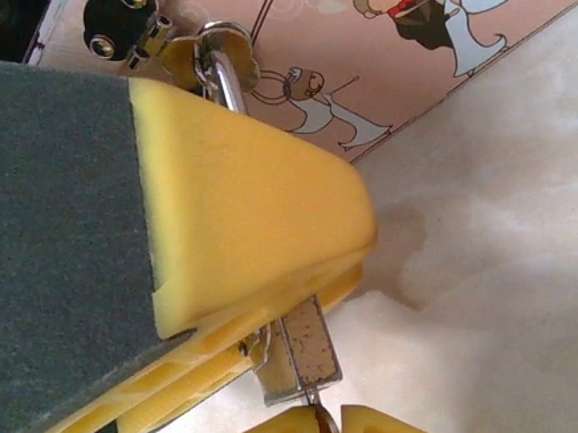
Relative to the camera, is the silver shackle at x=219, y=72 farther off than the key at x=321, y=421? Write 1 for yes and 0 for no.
1
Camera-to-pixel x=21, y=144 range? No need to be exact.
7 cm.
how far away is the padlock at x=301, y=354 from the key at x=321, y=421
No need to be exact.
1 cm.
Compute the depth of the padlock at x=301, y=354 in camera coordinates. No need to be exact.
9 cm.
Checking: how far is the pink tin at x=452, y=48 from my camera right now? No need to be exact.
12 cm.
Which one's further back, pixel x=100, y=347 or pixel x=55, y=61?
Pixel x=55, y=61.
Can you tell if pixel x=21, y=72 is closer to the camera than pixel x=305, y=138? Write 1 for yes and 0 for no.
1
